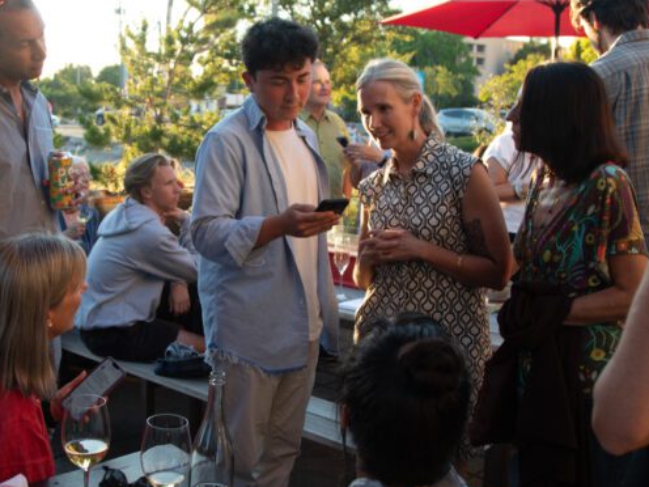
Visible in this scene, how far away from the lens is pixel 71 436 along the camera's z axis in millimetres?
1911

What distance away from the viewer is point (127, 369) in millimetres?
4574

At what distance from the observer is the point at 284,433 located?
3.28 m

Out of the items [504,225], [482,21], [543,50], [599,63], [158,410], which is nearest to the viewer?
[504,225]

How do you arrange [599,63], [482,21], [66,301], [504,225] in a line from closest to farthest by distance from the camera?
[66,301]
[504,225]
[599,63]
[482,21]

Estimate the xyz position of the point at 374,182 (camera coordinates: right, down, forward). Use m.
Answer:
(0.18, -0.22, 3.18)

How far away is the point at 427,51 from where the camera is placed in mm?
67075

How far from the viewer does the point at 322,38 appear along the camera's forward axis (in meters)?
24.3

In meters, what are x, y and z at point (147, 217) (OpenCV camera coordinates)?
(-0.97, -0.14, 4.77)

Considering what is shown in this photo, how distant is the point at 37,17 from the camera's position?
2.88 m

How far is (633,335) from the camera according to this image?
1412 mm

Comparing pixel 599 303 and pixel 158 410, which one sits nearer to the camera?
pixel 599 303

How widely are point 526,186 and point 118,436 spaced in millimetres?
2675

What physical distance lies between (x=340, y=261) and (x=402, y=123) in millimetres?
2676

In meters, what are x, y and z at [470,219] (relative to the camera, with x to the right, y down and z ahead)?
(0.46, -0.08, 2.87)

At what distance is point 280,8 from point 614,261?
22.4m

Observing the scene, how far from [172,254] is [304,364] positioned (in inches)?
69.8

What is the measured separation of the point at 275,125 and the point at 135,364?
189cm

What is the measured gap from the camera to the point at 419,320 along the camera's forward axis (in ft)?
5.61

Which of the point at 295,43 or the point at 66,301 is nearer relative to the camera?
the point at 66,301

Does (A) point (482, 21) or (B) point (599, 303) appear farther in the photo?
(A) point (482, 21)

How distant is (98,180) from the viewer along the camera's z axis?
10555 millimetres

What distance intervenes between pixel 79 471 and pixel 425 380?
1.10 meters
